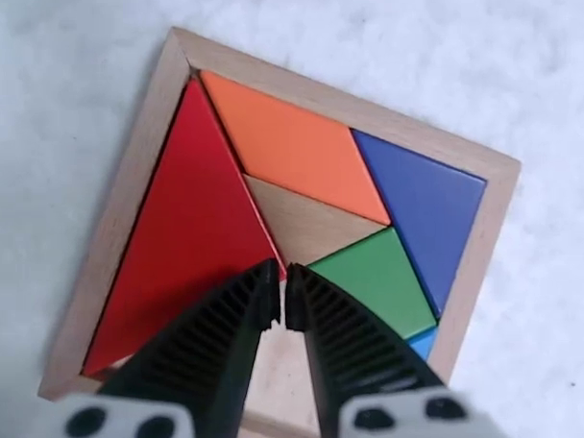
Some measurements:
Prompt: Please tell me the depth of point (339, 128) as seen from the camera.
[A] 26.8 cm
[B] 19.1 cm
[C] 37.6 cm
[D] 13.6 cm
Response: [D] 13.6 cm

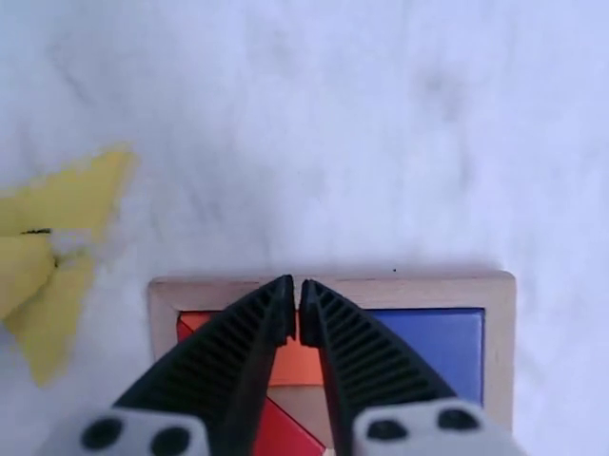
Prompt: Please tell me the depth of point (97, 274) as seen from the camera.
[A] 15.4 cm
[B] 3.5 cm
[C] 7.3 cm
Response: [A] 15.4 cm

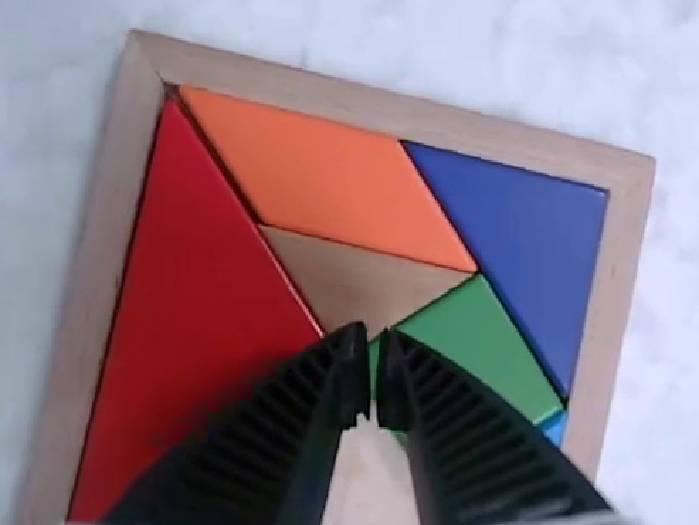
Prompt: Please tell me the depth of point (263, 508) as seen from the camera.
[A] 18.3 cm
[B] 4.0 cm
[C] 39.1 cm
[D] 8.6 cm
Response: [D] 8.6 cm

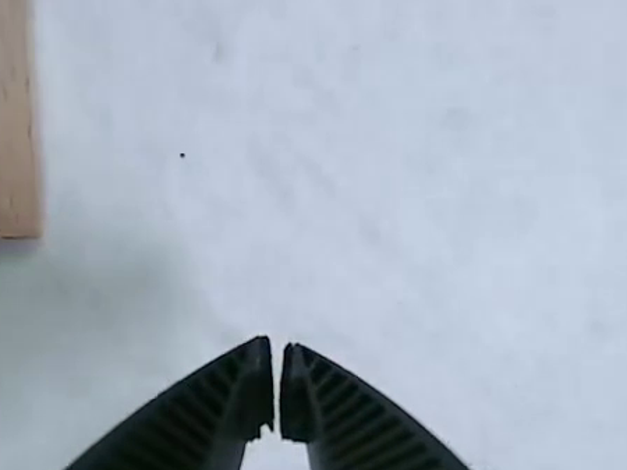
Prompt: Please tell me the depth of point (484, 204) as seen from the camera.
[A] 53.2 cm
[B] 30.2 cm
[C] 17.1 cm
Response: [C] 17.1 cm

